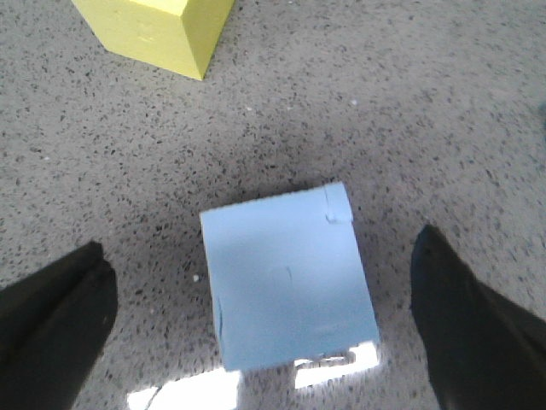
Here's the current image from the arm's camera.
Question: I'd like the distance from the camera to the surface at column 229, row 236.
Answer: 167 millimetres

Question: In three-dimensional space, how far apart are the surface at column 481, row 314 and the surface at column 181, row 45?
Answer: 186 millimetres

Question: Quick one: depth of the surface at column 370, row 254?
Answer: 223 millimetres

